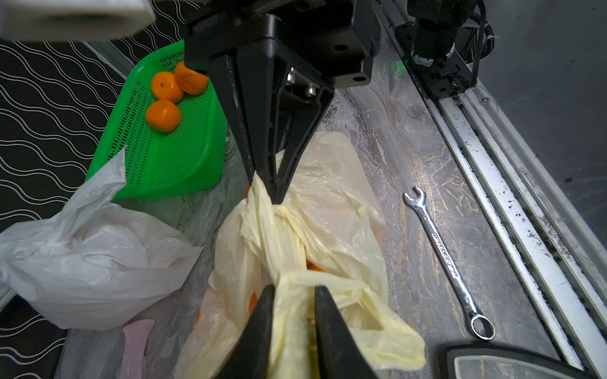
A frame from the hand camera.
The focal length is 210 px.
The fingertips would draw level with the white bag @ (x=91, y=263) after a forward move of 5 in.
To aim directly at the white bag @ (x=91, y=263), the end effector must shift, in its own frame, down.
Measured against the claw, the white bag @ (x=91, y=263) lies left.
